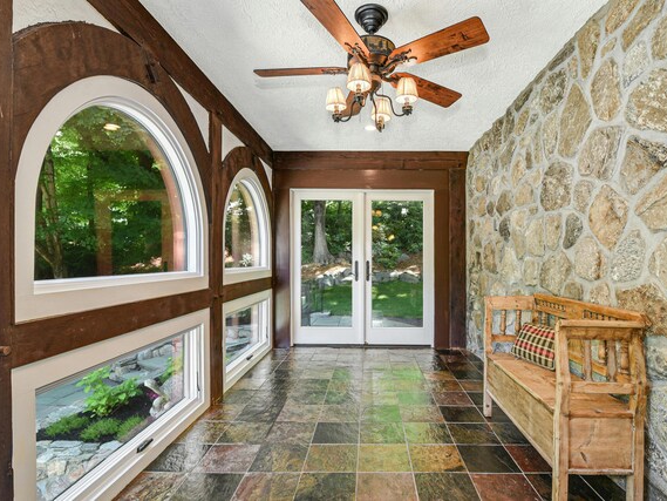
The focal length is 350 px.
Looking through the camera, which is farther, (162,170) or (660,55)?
(162,170)

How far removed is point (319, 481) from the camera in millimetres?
1938

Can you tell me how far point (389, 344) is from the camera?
4.72 m

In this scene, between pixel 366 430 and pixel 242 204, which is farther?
pixel 242 204

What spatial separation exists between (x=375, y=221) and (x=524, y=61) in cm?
260

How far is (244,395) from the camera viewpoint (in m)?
3.12

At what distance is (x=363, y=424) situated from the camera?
255 centimetres

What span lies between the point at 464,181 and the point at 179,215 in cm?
355

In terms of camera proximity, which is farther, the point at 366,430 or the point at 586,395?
the point at 366,430

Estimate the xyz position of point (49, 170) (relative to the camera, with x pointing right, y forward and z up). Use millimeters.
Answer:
(-1248, 1578, 352)

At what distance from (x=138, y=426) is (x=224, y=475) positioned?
25.7 inches

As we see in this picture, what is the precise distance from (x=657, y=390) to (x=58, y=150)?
2981mm

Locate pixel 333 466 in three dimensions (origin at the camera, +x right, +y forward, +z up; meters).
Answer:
(0.00, 2.07, -1.28)

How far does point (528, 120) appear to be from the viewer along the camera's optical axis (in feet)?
9.40

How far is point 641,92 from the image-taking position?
5.51ft

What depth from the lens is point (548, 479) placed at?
1902 mm

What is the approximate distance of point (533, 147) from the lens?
278 cm

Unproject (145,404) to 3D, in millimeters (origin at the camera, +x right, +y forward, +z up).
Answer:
(-1217, 2306, -999)

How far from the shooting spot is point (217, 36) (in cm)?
226

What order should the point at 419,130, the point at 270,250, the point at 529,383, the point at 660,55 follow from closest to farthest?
the point at 660,55
the point at 529,383
the point at 419,130
the point at 270,250

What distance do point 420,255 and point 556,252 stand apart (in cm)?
230

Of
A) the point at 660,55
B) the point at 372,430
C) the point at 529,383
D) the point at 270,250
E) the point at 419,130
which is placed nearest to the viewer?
the point at 660,55

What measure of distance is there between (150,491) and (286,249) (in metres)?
3.18
